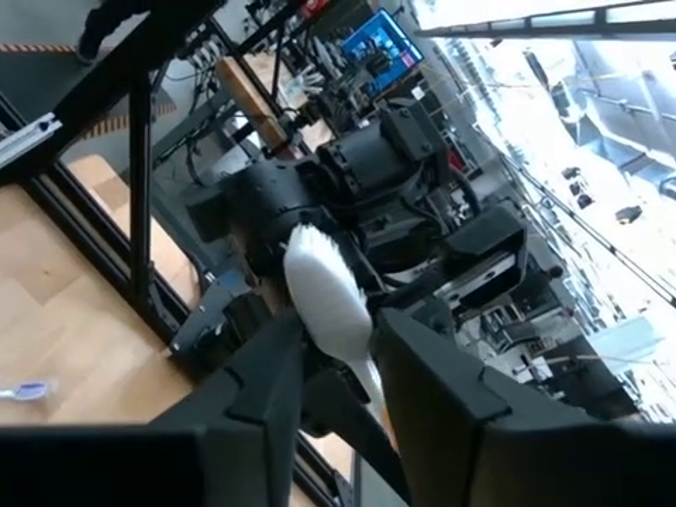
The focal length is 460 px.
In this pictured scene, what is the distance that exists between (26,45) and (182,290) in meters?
2.073

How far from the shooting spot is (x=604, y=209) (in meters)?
4.847

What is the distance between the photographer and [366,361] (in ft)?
0.383

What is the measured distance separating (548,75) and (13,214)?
5285 millimetres

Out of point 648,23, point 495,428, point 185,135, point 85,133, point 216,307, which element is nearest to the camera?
point 495,428

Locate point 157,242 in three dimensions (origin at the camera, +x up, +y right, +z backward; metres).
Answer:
(0.018, -0.302, -0.739)

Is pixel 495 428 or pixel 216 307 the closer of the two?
pixel 495 428

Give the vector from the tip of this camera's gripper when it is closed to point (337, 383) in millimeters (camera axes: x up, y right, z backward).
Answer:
(-40, -3, -95)

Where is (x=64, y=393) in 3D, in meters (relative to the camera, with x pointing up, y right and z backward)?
(-0.151, -0.295, -0.468)

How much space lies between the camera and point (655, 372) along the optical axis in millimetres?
4024

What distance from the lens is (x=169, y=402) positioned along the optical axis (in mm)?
591

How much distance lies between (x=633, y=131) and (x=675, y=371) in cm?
221.6

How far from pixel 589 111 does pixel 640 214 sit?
1.135 metres

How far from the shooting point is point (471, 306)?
0.756ft

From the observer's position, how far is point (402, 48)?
9.818 feet

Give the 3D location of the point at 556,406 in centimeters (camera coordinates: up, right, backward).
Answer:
(-2.1, 3.0, -6.5)

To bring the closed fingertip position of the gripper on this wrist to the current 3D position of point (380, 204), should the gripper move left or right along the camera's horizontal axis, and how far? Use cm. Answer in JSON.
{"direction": "right", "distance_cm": 2.3}

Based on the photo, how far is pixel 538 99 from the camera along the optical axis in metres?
4.928

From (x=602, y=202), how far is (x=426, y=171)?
17.398ft

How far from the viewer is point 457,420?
67 millimetres

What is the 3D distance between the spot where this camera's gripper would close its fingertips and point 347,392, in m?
0.103

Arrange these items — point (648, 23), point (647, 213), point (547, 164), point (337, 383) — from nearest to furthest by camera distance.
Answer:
point (337, 383) < point (648, 23) < point (647, 213) < point (547, 164)

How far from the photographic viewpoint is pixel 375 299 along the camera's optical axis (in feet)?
0.710

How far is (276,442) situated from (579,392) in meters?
4.547

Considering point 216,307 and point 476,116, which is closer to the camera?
point 216,307

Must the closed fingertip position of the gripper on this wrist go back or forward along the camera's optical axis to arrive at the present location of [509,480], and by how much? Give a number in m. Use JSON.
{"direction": "back", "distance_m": 0.055}

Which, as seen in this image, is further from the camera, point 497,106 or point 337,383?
point 497,106
